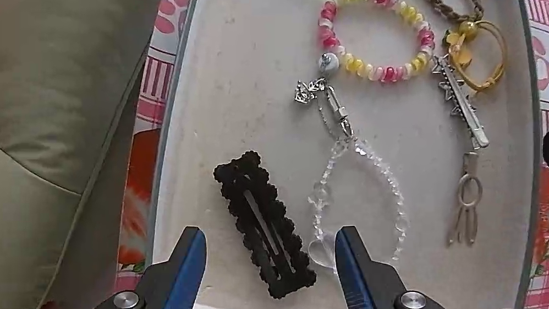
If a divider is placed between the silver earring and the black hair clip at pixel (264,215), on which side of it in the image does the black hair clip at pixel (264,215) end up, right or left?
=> left
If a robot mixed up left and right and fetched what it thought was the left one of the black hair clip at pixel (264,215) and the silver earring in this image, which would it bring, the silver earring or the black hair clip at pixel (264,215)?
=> the silver earring
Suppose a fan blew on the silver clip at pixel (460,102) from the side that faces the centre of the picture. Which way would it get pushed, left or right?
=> right
